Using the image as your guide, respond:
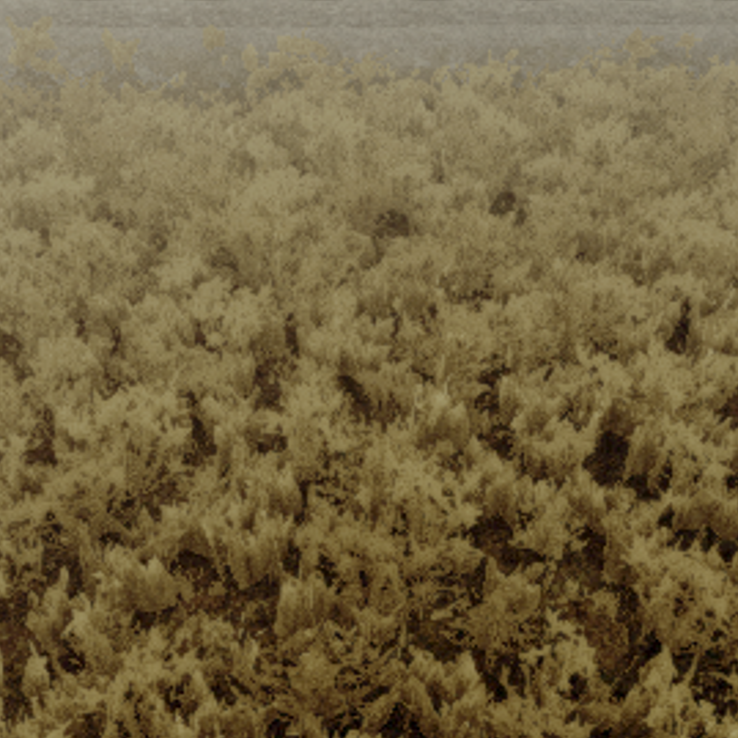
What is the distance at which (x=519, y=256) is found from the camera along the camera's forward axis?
7206 mm

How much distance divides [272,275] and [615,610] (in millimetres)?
3482

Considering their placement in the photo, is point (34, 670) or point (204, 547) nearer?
point (34, 670)

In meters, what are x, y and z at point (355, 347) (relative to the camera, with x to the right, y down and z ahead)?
(-0.09, -0.16, 5.78)

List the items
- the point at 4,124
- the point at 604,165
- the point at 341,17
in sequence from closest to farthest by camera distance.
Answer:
the point at 604,165 < the point at 4,124 < the point at 341,17

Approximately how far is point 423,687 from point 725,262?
4352 millimetres

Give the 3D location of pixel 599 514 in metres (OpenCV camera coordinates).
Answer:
(1.26, 0.79, 4.87)

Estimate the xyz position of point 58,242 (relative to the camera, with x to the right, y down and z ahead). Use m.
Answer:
(-2.12, -0.87, 5.95)

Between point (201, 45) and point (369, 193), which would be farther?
point (201, 45)

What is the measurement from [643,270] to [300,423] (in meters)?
3.51

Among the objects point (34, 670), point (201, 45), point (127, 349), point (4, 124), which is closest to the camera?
point (34, 670)

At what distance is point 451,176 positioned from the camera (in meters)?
7.59

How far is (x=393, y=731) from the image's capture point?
13.1 ft

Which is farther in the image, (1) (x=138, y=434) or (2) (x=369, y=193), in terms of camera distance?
(2) (x=369, y=193)

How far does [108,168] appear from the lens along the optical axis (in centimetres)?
741

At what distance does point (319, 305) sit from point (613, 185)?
120 inches

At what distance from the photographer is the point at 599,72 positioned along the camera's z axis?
9.79 metres

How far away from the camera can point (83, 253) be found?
6168 millimetres

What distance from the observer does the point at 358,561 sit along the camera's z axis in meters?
4.13

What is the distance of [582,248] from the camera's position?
7429 millimetres

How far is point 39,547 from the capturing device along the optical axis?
435 cm

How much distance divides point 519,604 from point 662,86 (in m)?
6.86

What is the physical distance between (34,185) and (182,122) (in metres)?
2.11
